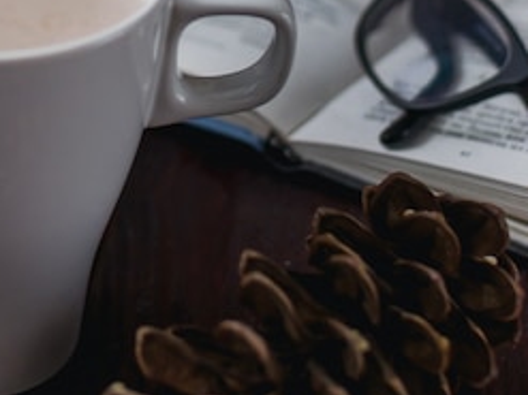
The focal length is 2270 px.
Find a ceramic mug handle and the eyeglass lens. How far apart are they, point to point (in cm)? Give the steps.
Ceramic mug handle: pixel (236, 82), depth ≈ 55.0 cm
Eyeglass lens: pixel (432, 41), depth ≈ 67.0 cm
Difference across the image ≈ 6.6 cm
Depth difference = 67.0 - 55.0 = 12.0 cm
Total distance = sqrt(difference across the image^2 + depth difference^2) = sqrt(6.6^2 + 12.0^2) = 13.7 cm
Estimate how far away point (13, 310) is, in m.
0.525
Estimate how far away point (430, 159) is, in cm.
60.6
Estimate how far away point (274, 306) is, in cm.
50.7
